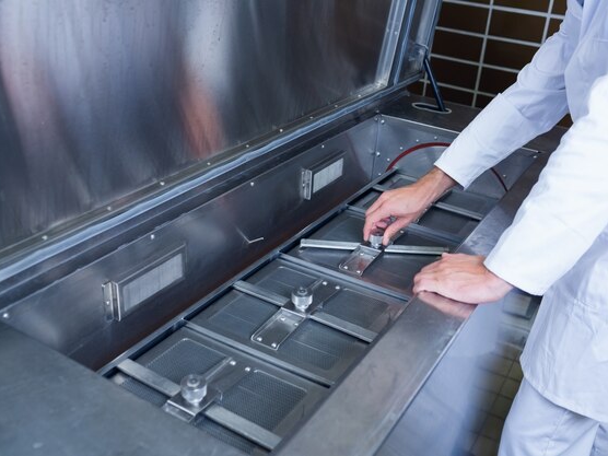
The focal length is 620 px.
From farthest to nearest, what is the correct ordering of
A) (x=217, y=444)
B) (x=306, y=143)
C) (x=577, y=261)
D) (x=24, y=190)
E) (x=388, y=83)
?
(x=388, y=83), (x=306, y=143), (x=577, y=261), (x=24, y=190), (x=217, y=444)

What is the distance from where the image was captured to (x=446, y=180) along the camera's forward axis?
1330 mm

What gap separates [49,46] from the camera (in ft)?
2.73

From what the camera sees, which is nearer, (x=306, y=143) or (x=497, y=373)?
(x=497, y=373)

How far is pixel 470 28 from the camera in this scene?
8.12ft

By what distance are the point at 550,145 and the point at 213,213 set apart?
37.9 inches

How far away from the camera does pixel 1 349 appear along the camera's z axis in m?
0.74

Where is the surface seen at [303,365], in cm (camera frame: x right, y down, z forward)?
(0, 23, 103)

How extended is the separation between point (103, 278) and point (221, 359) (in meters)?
0.23

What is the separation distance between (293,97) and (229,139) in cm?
26

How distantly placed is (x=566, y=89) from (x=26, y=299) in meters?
0.97

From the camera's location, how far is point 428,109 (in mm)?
1878

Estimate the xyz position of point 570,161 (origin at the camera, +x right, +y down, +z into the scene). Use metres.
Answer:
(0.37, -0.09, 0.87)

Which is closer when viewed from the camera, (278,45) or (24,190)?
(24,190)

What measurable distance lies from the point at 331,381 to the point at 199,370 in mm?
215

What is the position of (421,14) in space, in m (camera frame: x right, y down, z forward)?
(0.34, -0.62, 1.81)

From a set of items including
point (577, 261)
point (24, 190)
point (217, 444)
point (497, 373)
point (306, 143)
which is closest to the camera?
point (217, 444)

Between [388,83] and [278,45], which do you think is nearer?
[278,45]

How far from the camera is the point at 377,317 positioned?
116cm

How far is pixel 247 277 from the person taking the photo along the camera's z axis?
125 centimetres

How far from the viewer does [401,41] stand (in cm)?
178

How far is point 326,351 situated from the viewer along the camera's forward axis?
1.08m

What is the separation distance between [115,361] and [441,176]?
0.75 metres
